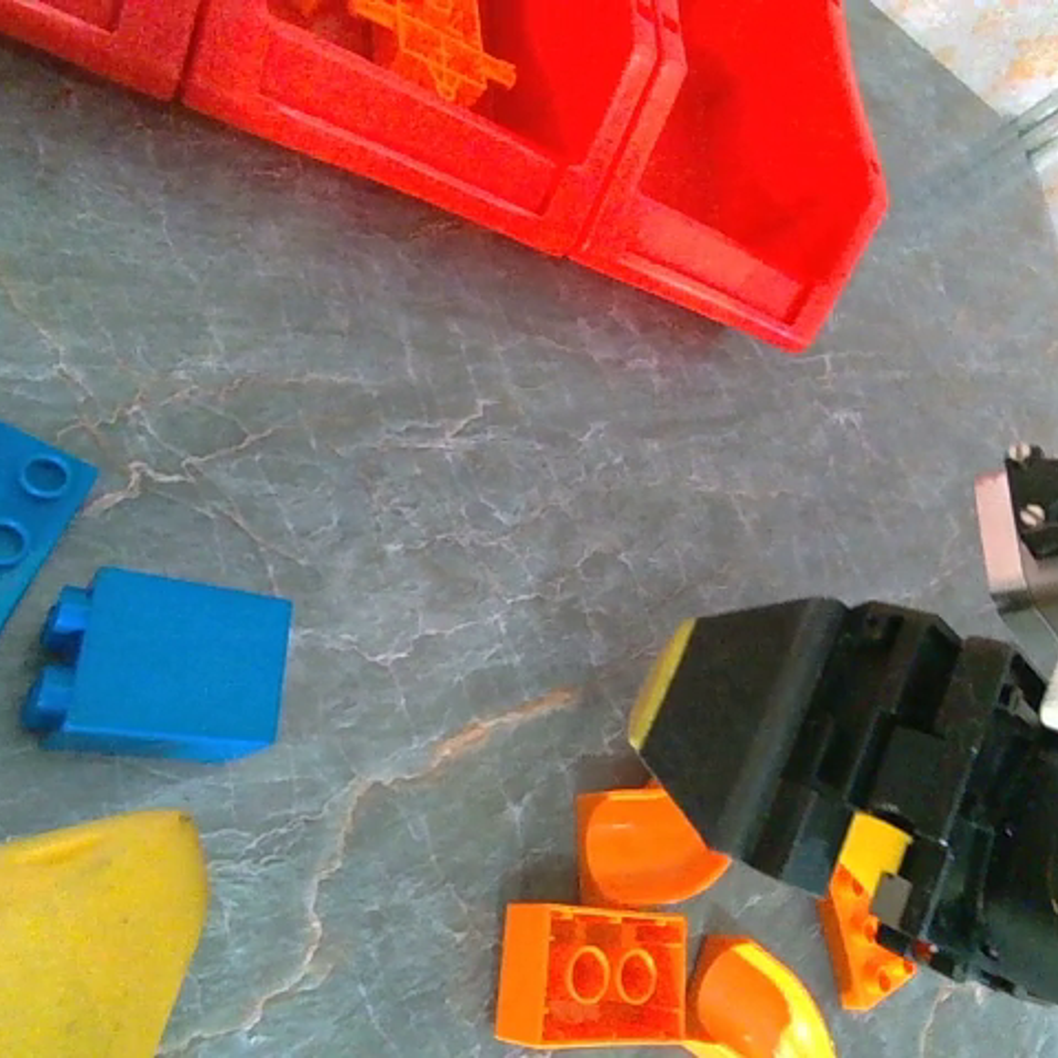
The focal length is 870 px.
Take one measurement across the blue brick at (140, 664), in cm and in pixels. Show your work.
Real span: about 5.3 cm
Edges: (41, 653), (282, 682)
Apparent span = sqrt((282 - 41)^2 + (682 - 653)^2) = 243 px
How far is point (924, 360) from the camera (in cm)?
49.7
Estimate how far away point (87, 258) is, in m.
0.216
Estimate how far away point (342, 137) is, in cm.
23.5
